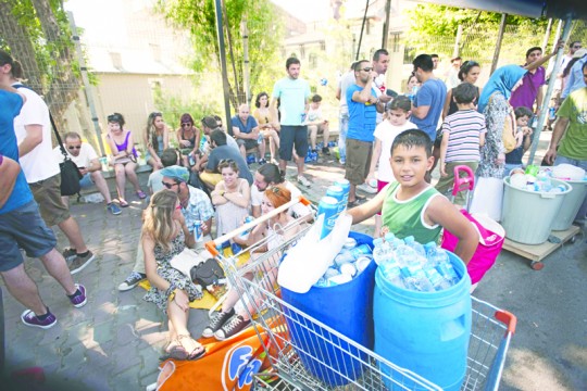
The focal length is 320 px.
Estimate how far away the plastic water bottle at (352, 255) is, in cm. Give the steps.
Edge pixels: (335, 259), (372, 251)
Real span ≈ 18.4 cm
Span in pixels = √((372 − 335)² + (259 − 251)²) = 38 px
Distance = focal length × real span ÷ span in pixels = 320 × 18.4 ÷ 38 = 154.9 cm
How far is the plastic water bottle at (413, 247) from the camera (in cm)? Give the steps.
Edge pixels: (407, 236), (411, 260)
Real span ≈ 10.7 cm
Span in pixels = √((411 − 407)² + (260 − 236)²) = 24 px
Distance = focal length × real span ÷ span in pixels = 320 × 10.7 ÷ 24 = 142.7 cm
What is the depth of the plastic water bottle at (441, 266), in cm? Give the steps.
Edge pixels: (429, 242), (453, 284)
Real span ≈ 20.7 cm
Span in pixels = √((453 − 429)² + (284 − 242)²) = 48 px
Distance = focal length × real span ÷ span in pixels = 320 × 20.7 ÷ 48 = 138.0 cm
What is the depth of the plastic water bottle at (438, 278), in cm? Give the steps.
Edge pixels: (429, 266), (440, 290)
Real span ≈ 10.6 cm
Span in pixels = √((440 − 429)² + (290 − 266)²) = 26 px
Distance = focal length × real span ÷ span in pixels = 320 × 10.6 ÷ 26 = 130.5 cm
